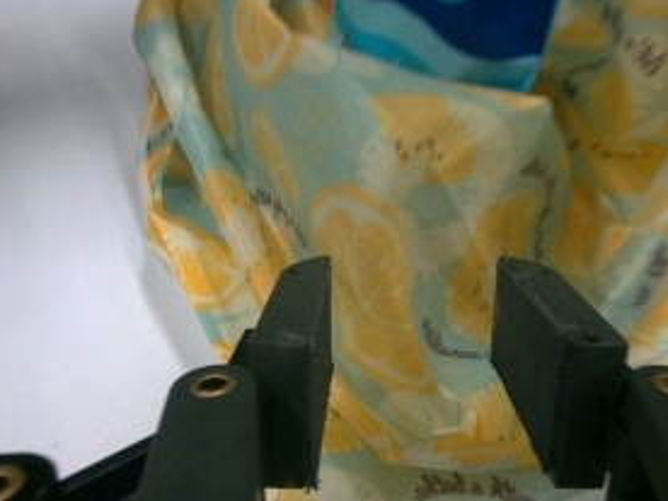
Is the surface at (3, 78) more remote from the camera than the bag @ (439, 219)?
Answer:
yes
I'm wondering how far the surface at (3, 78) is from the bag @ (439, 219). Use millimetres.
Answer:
The distance is about 253 mm.
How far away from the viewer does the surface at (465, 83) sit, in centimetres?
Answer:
About 13.5 cm from the camera.
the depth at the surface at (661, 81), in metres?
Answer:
It's about 0.122 m away.
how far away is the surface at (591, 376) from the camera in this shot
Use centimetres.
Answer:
Depth: 6.9 cm.
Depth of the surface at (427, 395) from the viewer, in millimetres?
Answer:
I'd estimate 127 mm.
